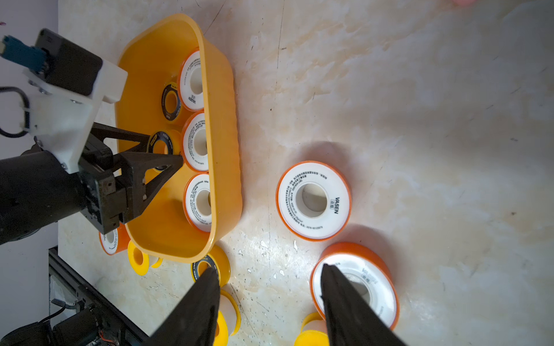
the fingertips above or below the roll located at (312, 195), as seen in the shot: below
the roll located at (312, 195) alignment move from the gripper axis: right: 4.3 cm, down: 3.0 cm
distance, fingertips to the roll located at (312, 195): 12.3 cm
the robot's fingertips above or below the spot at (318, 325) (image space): above
